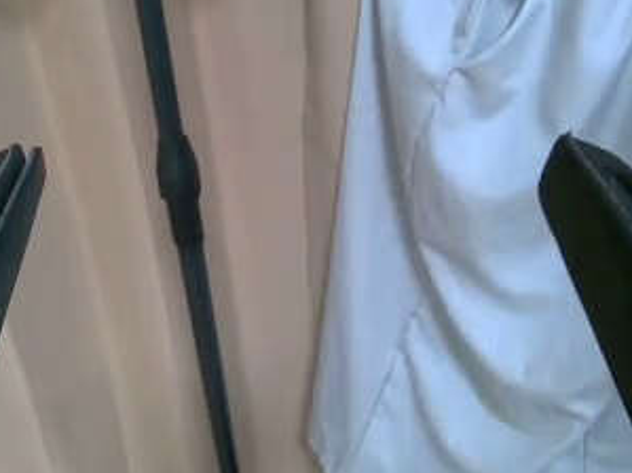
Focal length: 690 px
Prompt: Estimate how far from the lens point column 89, row 104 is.
Response: Estimated at 68.1 centimetres.

Prompt: Estimate how far from the lens point column 432, row 11 is.
Response: Estimated at 61.7 centimetres.

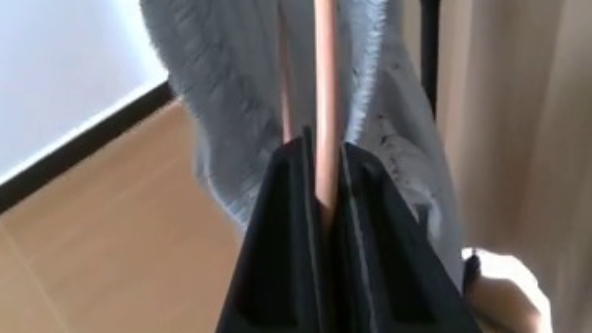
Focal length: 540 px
Prompt: Estimate how far from the lens point column 18, row 93 is.
Response: Estimated at 164.7 centimetres.

Prompt: Estimate how far from the lens point column 10, row 195 is.
Response: Estimated at 174.7 centimetres.

